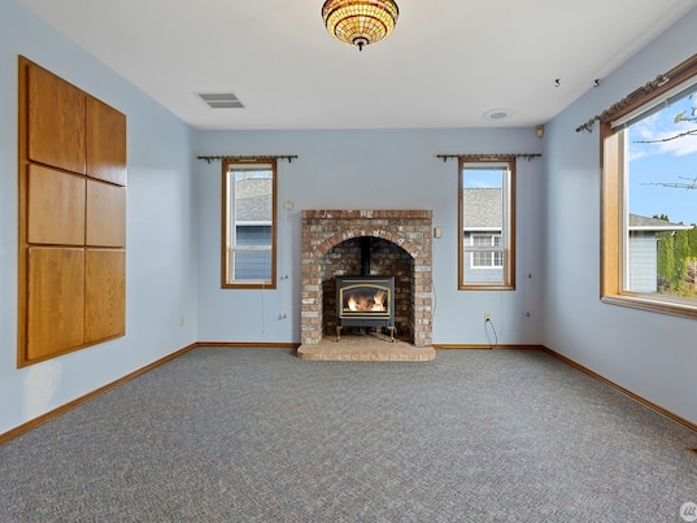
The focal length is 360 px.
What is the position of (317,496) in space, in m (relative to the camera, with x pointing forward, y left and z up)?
(1.65, 0.14, -1.05)

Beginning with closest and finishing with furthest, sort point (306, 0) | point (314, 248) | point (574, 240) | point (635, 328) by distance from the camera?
point (306, 0) < point (635, 328) < point (574, 240) < point (314, 248)

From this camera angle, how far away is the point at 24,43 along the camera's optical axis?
7.60 feet

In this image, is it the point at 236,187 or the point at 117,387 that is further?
the point at 236,187

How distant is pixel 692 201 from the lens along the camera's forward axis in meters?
2.32

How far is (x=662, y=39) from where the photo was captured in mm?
2389

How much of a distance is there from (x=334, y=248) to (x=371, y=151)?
1.29m

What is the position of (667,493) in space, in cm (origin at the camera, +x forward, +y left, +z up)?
(160, -145, -105)

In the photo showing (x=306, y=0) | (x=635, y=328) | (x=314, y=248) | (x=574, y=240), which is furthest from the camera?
(x=314, y=248)

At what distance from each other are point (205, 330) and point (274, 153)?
90.9 inches

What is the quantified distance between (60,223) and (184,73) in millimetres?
1536

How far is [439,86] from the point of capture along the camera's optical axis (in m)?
3.21

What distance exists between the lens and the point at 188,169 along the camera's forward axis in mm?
4327

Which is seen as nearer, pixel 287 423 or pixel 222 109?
pixel 287 423

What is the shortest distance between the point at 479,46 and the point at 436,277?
245cm

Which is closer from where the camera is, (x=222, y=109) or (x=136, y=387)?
(x=136, y=387)

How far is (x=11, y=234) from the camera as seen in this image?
2236 millimetres

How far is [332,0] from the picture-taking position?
1774mm

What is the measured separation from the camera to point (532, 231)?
13.9ft

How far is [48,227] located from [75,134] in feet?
2.35

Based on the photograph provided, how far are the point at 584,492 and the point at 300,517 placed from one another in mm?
1274

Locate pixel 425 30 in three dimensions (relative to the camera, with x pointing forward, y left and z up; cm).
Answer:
(241, -52, 156)

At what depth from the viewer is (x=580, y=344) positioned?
3.43 metres
